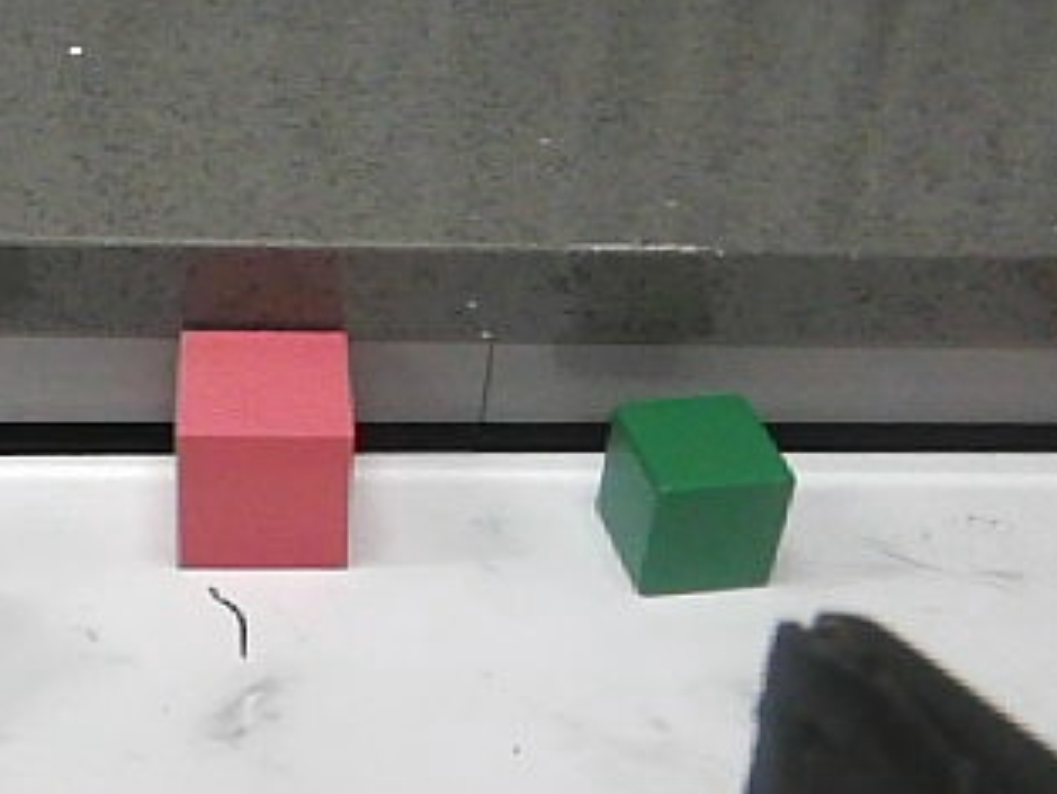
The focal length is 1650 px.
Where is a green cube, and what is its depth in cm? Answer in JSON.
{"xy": [693, 484], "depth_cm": 55.0}
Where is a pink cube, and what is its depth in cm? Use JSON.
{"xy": [265, 397], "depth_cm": 56.0}
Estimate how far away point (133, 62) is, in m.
0.692
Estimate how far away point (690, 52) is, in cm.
72.1
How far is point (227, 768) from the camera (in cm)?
50.6
